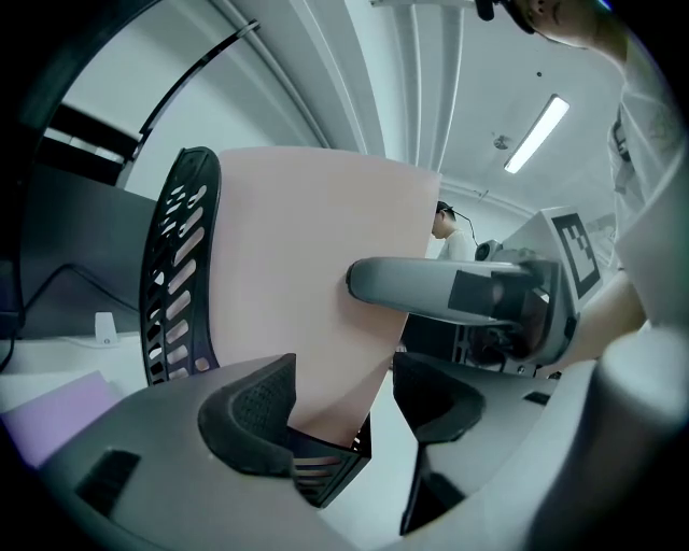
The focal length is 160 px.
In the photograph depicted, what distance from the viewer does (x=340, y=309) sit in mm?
96

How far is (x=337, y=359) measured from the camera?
0.305 feet

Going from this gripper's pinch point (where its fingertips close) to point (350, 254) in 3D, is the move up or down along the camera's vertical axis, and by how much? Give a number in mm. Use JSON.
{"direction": "up", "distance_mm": 65}

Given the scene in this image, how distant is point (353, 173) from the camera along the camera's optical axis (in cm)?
10.0

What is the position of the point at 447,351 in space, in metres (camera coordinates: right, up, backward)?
(0.086, -0.066, -0.118)

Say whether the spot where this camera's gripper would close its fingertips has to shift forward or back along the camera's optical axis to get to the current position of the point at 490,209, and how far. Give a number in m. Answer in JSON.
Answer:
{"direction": "forward", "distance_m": 2.078}

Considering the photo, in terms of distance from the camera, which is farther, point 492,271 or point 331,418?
point 331,418

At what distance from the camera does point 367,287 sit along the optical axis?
3.16 inches

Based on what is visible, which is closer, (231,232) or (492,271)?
(492,271)

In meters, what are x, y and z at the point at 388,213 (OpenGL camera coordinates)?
(0.026, 0.038, -0.097)

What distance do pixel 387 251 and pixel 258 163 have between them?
0.122 metres

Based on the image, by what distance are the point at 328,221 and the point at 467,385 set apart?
0.362ft

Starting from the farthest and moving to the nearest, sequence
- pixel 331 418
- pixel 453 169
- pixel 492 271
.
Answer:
pixel 453 169 → pixel 331 418 → pixel 492 271

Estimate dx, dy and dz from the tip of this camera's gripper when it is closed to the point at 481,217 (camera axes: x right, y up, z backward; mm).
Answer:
(2318, 1019, -2125)

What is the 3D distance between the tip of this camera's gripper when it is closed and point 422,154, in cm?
160.6

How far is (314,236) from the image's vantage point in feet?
0.342

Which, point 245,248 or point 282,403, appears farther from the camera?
point 245,248

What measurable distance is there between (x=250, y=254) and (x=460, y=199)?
339.1 cm

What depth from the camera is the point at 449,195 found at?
8.157 feet

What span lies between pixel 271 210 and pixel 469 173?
10.802ft

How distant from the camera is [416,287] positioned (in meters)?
0.072

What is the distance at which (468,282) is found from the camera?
0.210ft

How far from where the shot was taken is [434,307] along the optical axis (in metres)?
0.068

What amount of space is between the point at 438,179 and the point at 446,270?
77mm

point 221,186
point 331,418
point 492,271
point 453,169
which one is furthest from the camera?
point 453,169

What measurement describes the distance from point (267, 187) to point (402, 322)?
13.1 cm

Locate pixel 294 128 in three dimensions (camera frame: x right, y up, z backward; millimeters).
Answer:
(-267, 747, -644)
